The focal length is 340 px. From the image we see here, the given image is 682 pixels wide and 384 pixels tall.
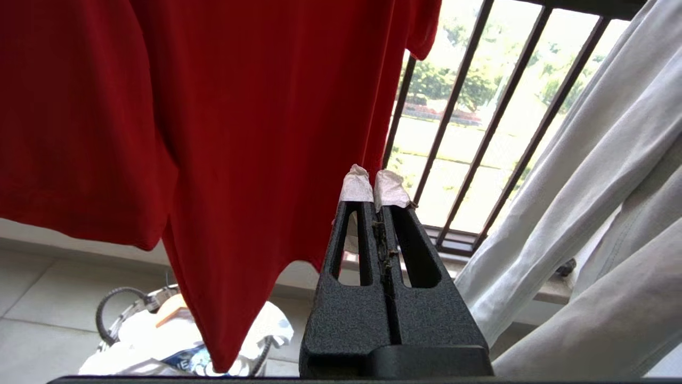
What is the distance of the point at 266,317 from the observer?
0.781 metres
